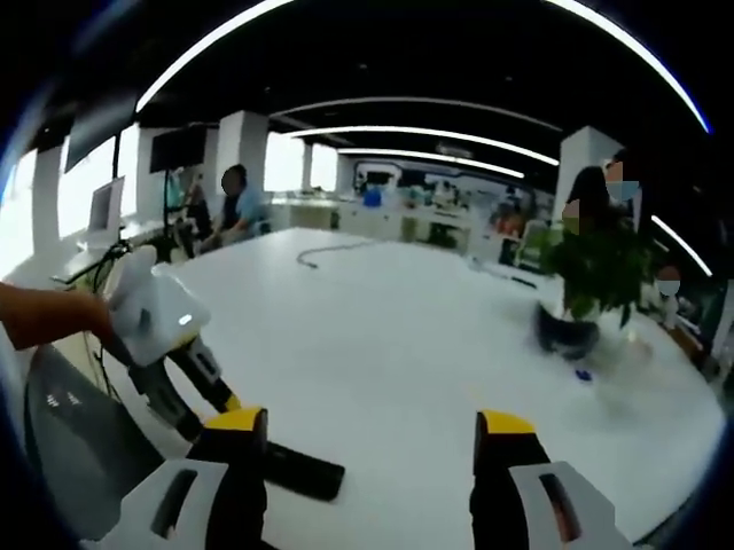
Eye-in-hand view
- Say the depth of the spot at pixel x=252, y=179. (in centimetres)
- About 357.6 cm.
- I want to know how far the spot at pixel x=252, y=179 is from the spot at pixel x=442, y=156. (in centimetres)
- roughly 377.7 cm
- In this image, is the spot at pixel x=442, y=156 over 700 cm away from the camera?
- no
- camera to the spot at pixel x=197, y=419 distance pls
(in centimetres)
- It's 16.3 cm away.
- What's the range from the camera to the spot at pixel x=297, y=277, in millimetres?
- Its depth is about 637 mm.
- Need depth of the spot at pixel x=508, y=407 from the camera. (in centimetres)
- The depth is 27.9 cm.
